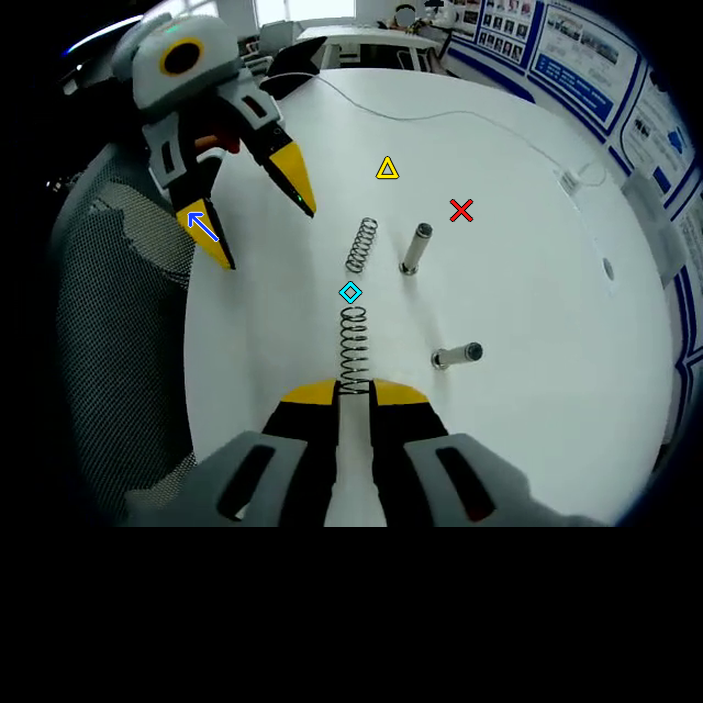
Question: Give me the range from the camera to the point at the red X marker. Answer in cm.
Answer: 23.6

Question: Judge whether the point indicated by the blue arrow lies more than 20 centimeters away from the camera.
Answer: no

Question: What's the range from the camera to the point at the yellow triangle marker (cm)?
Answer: 26.2

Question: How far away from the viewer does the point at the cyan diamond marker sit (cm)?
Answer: 19.3

